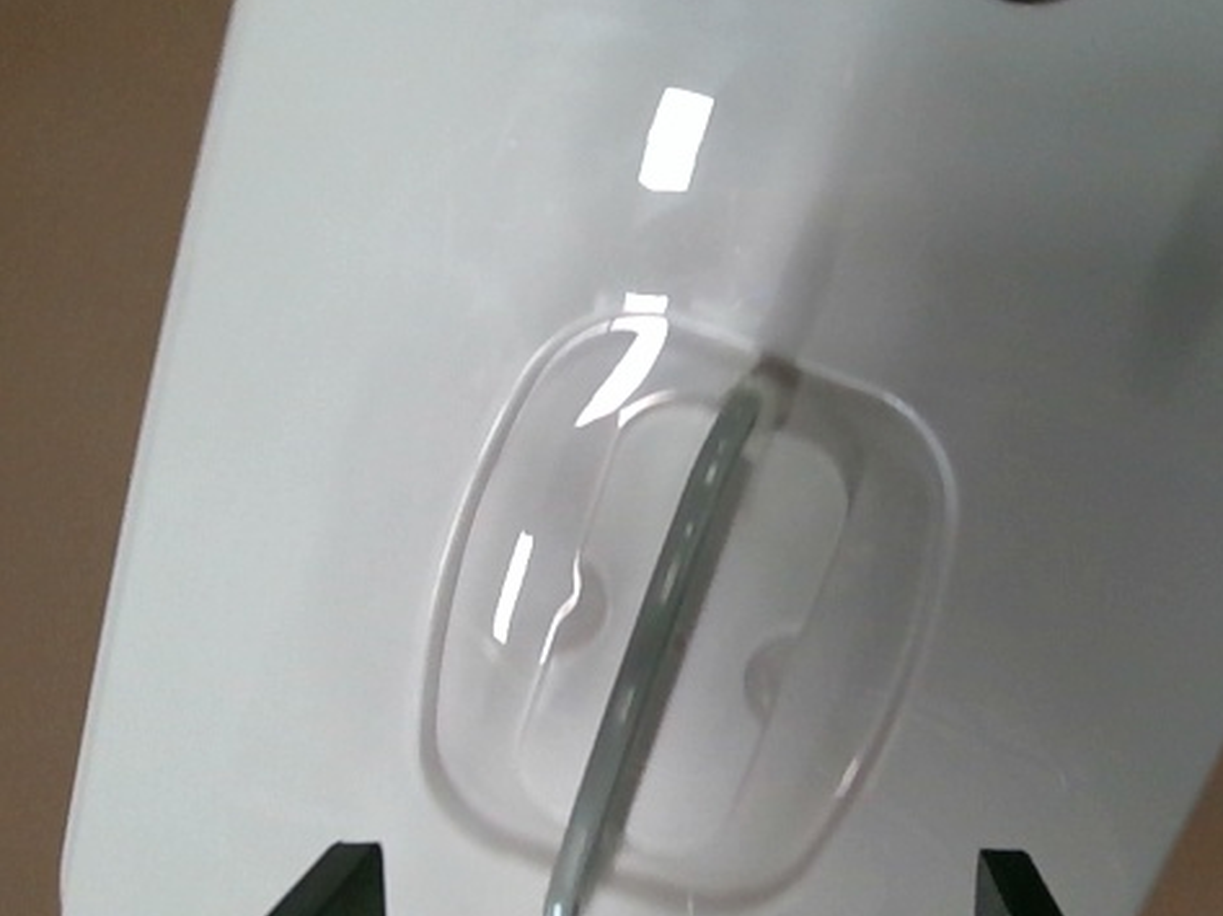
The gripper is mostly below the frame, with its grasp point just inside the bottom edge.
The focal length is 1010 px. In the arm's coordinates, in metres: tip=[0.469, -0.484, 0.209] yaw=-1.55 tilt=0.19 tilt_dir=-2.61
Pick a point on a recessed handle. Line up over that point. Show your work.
Recessed handle: pixel (650, 661)
Where the gripper would land: (672, 659)
Offset right in the image ≈ -0.005 m
Offset up in the image ≈ 0.000 m
Image right, in the arm's axes = (cos(yaw), sin(yaw)) = (cos(-1.55), sin(-1.55)) = (0.021, -1.000)
Image up, in the arm's axes = (-sin(yaw), cos(yaw)) = (1.000, 0.021)
Move = offset right × image right + offset up × image up = -0.005 × (0.021, -1.000) + 0.000 × (1.000, 0.021) = (0.000, 0.005) m
New position = tip + move = (0.469, -0.484) + (0.000, 0.005) = (0.469, -0.479) m
Length of the move = √(0.000² + 0.005²) = 0.005 m
Lined up to begin with (within 0.02 m)? 0.005 < 0.02, so yes
